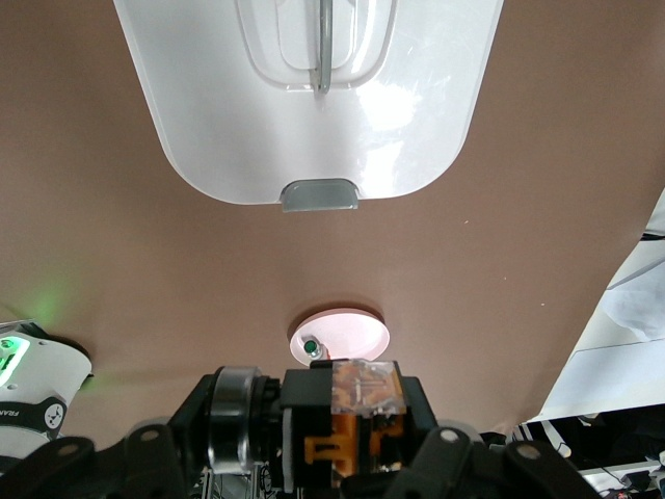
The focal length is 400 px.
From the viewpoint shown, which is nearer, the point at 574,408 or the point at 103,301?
the point at 103,301

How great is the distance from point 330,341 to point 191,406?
620mm

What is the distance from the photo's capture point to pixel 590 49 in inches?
16.81

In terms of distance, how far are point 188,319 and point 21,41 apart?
0.435m

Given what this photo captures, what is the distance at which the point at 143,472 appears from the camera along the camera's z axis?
9.1cm

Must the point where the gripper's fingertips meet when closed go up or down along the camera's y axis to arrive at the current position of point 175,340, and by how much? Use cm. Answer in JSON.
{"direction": "down", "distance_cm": 9.1}

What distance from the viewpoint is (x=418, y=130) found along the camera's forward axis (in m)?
0.307

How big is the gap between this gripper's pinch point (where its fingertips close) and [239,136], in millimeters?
208

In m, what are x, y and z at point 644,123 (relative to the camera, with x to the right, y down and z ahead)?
(0.384, -0.162, 0.496)

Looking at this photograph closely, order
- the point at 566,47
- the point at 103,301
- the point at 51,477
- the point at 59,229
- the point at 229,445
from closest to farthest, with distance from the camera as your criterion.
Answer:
the point at 51,477 < the point at 229,445 < the point at 566,47 < the point at 59,229 < the point at 103,301

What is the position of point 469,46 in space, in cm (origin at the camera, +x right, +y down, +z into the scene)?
(8.9, -13.9, 26.7)

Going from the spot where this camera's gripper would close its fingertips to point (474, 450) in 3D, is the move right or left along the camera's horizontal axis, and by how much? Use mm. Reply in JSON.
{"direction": "right", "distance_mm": 48}

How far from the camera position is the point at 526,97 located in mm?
458

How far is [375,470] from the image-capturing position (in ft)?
0.413

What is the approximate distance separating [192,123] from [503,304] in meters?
0.631

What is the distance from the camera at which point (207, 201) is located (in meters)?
0.514

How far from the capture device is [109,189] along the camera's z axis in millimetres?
487

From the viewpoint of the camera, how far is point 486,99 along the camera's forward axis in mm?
455

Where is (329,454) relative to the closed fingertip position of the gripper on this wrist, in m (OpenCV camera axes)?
(0.009, -0.001, -0.041)

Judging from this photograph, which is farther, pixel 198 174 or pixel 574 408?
pixel 574 408

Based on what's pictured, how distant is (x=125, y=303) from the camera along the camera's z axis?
0.631 m

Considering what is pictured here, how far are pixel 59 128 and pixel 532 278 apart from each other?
27.89 inches

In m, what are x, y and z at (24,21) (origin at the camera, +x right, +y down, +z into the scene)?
(-0.278, -0.208, 0.359)

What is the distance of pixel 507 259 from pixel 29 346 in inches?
30.77

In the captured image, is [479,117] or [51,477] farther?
[479,117]

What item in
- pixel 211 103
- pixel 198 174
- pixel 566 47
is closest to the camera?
pixel 211 103

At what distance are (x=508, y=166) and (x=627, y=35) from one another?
6.86 inches
